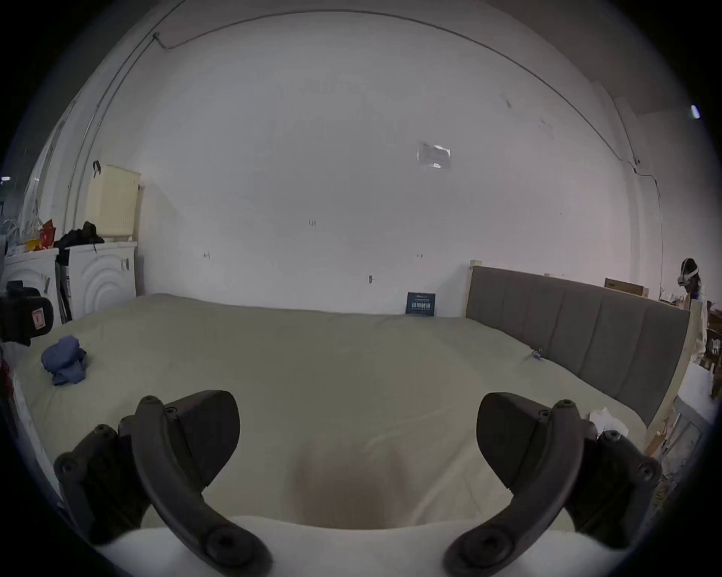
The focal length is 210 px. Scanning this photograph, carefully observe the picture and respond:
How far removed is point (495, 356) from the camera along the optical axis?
1.965 feet

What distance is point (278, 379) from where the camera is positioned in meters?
0.46

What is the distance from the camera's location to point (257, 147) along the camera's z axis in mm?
978

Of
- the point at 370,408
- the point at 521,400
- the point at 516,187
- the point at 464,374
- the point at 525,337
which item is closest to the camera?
the point at 521,400

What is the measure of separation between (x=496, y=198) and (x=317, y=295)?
1.31 metres

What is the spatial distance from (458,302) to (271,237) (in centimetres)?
117.1

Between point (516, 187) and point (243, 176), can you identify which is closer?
point (243, 176)

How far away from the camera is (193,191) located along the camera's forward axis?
971 mm

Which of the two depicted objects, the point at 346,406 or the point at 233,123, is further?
the point at 233,123

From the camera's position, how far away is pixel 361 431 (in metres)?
0.33

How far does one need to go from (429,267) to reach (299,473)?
1156 millimetres

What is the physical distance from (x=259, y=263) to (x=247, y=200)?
375 millimetres

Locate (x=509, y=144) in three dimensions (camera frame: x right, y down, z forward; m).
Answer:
(1.123, -1.095, 1.105)

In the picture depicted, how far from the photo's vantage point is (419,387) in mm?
473

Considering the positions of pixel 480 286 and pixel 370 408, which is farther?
pixel 480 286

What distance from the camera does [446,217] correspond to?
115.9 centimetres

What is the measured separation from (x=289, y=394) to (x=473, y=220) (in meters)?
1.33

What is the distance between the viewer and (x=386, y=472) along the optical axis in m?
0.24

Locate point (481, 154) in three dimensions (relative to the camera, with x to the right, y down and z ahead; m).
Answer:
(0.811, -0.905, 1.108)

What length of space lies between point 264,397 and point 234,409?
38.4 centimetres

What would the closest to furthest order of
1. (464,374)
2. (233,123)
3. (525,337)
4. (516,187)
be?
(464,374)
(525,337)
(233,123)
(516,187)

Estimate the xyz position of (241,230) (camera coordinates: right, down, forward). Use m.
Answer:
(-0.669, -0.331, 1.053)

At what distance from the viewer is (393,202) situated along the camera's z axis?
3.662ft
